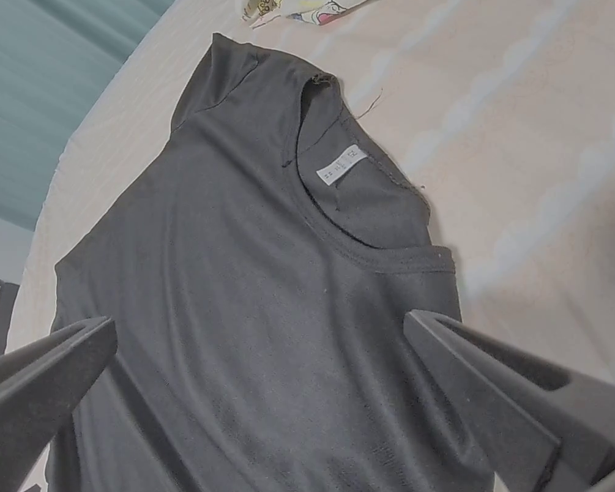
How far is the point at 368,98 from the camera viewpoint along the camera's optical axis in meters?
0.218

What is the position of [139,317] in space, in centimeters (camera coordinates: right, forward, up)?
(-16.8, 30.4, -8.1)

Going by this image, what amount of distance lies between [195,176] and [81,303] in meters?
0.286

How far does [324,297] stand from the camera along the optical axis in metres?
0.190

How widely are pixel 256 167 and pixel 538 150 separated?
0.201 m

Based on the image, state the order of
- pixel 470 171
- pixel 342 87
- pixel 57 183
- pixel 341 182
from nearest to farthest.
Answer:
1. pixel 470 171
2. pixel 341 182
3. pixel 342 87
4. pixel 57 183

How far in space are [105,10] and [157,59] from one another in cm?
93.0

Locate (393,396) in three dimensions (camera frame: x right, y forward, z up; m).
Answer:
(0.041, 0.149, -0.071)

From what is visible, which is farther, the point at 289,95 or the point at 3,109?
the point at 3,109

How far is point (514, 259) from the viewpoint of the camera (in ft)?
0.471

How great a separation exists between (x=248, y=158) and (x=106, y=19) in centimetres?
155.6

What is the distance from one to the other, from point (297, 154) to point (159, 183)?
22.2cm

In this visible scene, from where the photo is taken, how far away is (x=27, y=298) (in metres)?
0.674

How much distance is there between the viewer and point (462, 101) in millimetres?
174

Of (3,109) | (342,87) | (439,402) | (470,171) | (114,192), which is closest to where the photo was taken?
(439,402)

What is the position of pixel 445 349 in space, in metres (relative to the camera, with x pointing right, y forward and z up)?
(0.036, 0.082, -0.028)

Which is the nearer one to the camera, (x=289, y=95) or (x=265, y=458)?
(x=265, y=458)

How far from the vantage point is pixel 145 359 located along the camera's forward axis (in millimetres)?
277

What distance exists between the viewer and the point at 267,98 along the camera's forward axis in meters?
0.279

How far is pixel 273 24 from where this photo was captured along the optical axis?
0.330m

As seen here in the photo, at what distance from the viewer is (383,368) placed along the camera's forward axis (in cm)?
15.7

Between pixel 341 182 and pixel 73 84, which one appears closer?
pixel 341 182

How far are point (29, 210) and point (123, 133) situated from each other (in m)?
2.090
